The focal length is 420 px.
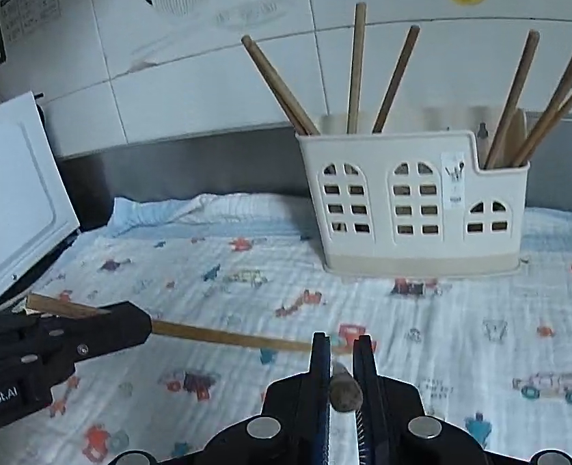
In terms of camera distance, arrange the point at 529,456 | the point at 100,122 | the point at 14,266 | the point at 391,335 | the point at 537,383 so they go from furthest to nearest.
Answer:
1. the point at 100,122
2. the point at 14,266
3. the point at 391,335
4. the point at 537,383
5. the point at 529,456

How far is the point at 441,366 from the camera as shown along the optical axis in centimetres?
27.8

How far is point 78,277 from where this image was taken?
51.3 centimetres

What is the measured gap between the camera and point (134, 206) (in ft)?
2.05

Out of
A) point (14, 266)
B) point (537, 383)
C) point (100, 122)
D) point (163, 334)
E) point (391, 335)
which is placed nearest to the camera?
point (537, 383)

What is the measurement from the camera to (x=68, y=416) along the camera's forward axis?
30.7cm

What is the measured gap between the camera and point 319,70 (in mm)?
468

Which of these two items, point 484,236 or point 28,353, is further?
point 484,236

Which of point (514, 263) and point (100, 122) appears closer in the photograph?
point (514, 263)

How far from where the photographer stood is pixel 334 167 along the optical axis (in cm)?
35.0

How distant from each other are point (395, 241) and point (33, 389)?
31.3 centimetres

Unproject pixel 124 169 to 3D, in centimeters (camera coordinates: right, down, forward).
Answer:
(-25.5, -9.9, 62.4)

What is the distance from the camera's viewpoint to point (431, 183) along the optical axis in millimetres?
322

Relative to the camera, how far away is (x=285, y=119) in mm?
514

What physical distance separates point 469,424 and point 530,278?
0.17m

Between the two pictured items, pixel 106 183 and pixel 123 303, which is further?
pixel 106 183

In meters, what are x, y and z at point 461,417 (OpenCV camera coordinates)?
(0.111, 0.120, 0.235)

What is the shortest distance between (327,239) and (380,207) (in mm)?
67

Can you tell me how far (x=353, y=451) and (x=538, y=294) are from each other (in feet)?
0.69

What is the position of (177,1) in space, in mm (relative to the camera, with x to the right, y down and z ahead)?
(-149, -298, 477)

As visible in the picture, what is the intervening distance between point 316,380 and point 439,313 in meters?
0.26

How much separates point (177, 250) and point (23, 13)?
1.739 feet

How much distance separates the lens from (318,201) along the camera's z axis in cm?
37.8
